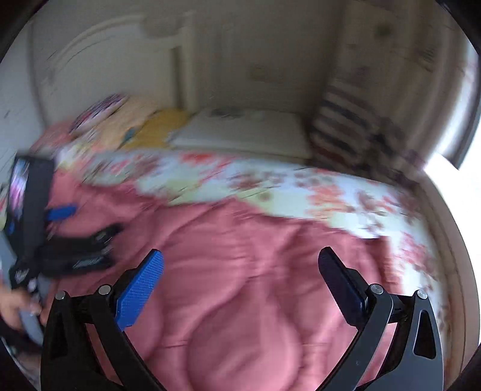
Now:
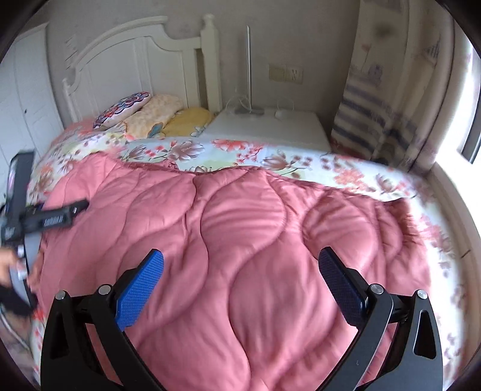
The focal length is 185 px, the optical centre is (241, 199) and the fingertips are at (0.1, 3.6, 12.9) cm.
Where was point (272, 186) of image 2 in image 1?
[237, 227]
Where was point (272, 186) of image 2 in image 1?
[237, 226]
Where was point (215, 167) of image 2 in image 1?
[178, 188]
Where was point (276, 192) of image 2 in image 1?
[242, 233]
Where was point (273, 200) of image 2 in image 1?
[238, 244]
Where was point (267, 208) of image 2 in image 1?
[230, 254]
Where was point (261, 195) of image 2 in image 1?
[223, 238]
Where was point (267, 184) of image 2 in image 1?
[230, 226]
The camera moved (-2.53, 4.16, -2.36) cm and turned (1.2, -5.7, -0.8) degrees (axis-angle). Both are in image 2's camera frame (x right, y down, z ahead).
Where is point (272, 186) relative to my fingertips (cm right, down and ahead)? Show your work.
Same point in image 1: (237, 226)
Lens distortion: small
With the camera's turn undone = (237, 226) rotated by (-1.2, 5.7, 0.8) degrees = (255, 230)
Shift in y = 230 - 186 = 44 px
Pixels from centre = 230 - 199 = 31 px
Depth = (focal length * move down - pixels from centre * move ahead) / shift = (185 * 4.16 - 31 * (-2.36)) / 44 = (769.6 - (-73.16)) / 44 = 842.76 / 44 = 19.2 cm
Right of the camera = (x - centre x) * depth / focal length = (272 - 241) * 19.2 / 185 = 3.2 cm
Down from the camera = (y - centre y) * depth / focal length = (186 - 199) * 19.2 / 185 = -1.3 cm
From the fingertips = (right, down, depth) - fingertips = (3.2, -1.3, 19.2) - (0.1, 3.6, 12.9) = (3.1, -4.9, 6.3) cm
Between the fingers? no
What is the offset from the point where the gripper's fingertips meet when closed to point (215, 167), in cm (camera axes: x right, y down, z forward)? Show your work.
Same point in image 1: (178, 188)
Lens distortion: small
With the camera's turn undone = (178, 188) rotated by (-1.2, 5.7, 0.8) degrees = (198, 191)
Shift in y = 191 - 167 = 24 px
Pixels from centre = 191 - 199 = -8 px
Depth = (focal length * move down - pixels from centre * move ahead) / shift = (185 * 4.16 - (-8) * (-2.36)) / 24 = (769.6 - 18.88) / 24 = 750.72 / 24 = 31.3 cm
Right of the camera: about -4.5 cm
Down from the camera: about -5.3 cm
From the fingertips = (right, down, depth) - fingertips = (-4.5, -5.3, 31.3) - (0.1, 3.6, 12.9) = (-4.6, -8.9, 18.4) cm
Between the fingers? no
